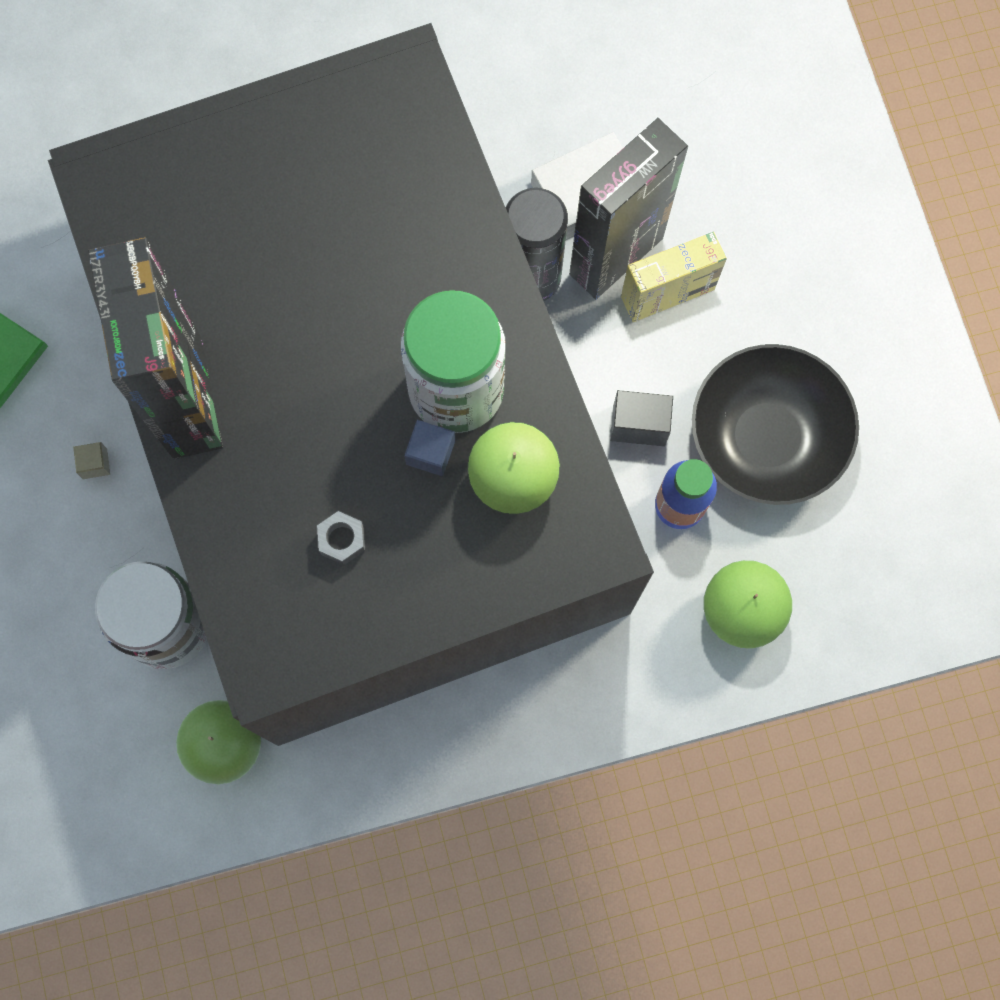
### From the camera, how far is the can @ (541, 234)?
1.23 metres

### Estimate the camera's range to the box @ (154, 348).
0.95 metres

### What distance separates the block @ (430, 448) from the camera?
1.10 metres

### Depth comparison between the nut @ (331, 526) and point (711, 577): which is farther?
point (711, 577)

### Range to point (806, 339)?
1.36 metres

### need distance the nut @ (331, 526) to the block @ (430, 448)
0.09 metres

